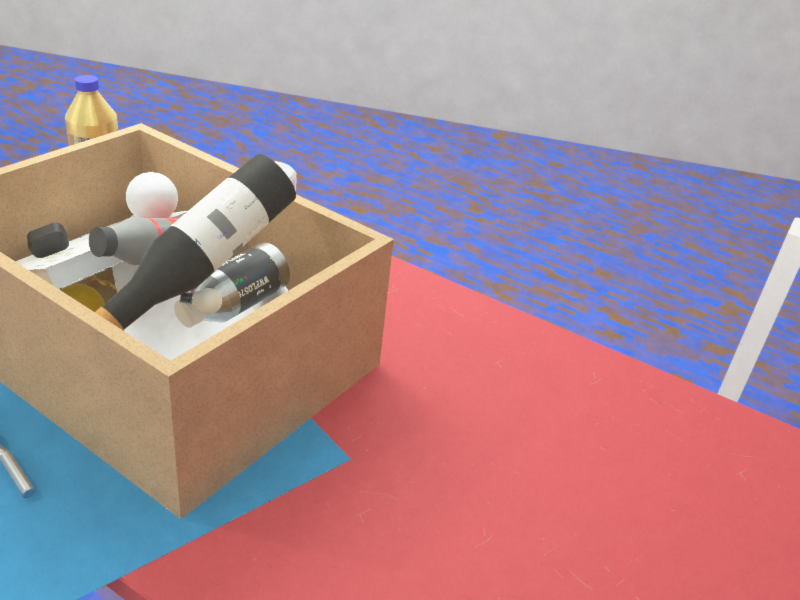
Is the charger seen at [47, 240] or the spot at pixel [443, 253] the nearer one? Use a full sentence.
In this photo, of the charger seen at [47, 240] and the spot at pixel [443, 253], the one closer to the camera is the charger seen at [47, 240].
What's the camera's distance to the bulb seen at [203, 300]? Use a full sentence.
The bulb seen at [203, 300] is at a depth of 76.6 cm.
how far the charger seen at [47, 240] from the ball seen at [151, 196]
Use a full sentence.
distance from the charger seen at [47, 240] to the ball seen at [151, 196] is roughly 12.0 cm
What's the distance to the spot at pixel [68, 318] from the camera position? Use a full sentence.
Along the camera's viewing axis, the spot at pixel [68, 318] is 68.2 cm out.
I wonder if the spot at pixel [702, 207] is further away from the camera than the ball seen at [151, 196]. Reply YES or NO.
YES
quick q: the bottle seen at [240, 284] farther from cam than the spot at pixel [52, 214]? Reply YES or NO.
NO
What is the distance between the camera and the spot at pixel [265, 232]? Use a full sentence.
Along the camera's viewing axis, the spot at pixel [265, 232] is 92.9 cm out.
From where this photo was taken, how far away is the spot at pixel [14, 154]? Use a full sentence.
The camera is separated from the spot at pixel [14, 154] by 325.9 cm.
